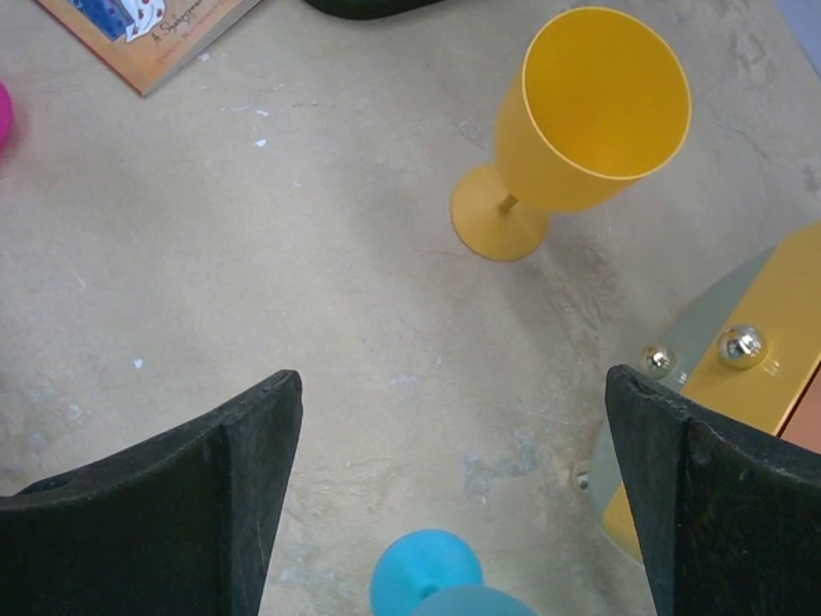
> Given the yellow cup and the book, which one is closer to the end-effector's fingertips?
The yellow cup
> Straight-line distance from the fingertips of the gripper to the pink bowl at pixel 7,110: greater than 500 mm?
Nope
